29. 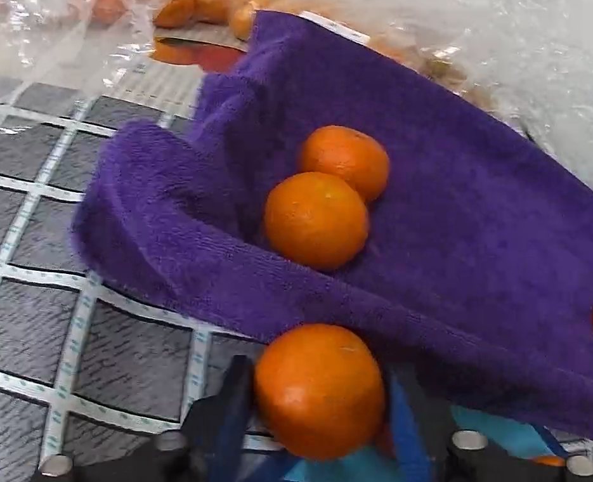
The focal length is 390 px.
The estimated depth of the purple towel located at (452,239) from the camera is 7.9 inches.
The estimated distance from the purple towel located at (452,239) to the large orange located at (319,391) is 5.5 inches.
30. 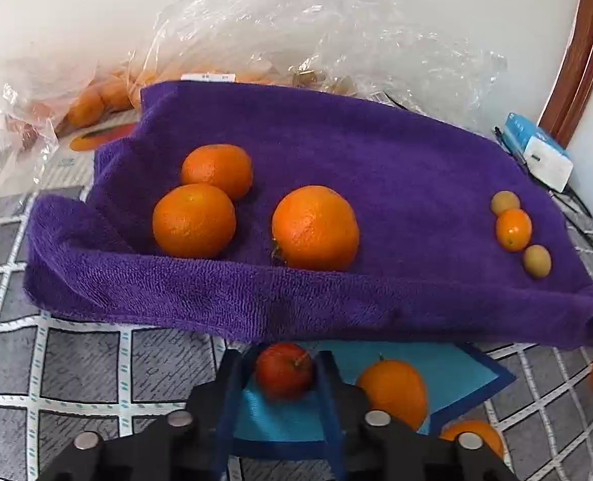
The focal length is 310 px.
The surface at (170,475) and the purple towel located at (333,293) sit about 3.2 inches from each other.
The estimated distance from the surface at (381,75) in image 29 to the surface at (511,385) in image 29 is 8.3 inches.
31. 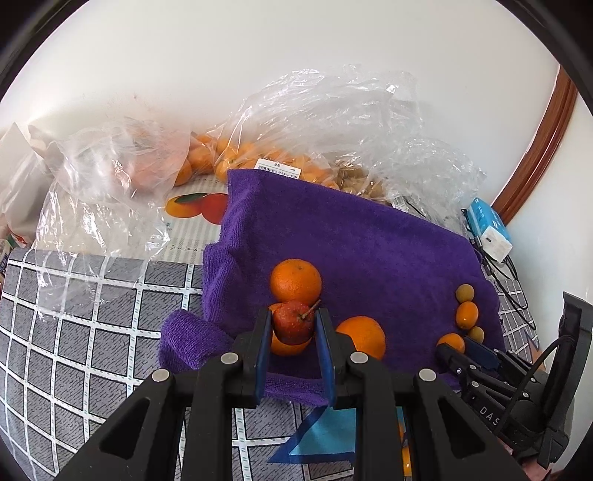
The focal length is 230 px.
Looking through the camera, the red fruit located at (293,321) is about 4.3 inches away.
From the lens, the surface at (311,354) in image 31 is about 6.4 inches away.
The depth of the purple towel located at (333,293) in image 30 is 4.4 inches.
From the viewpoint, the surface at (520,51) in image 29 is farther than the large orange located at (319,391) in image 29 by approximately 8.0 inches.
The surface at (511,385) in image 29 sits 5.0 inches from the camera.
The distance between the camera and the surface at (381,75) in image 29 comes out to 9.8 inches.
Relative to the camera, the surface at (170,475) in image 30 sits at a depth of 1.9 inches.
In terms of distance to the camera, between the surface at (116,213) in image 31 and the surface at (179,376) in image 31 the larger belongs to the surface at (116,213) in image 31.
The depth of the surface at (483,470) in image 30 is 1.8 inches.
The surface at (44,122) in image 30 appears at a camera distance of 5.7 inches.
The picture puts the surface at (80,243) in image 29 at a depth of 4.6 inches.
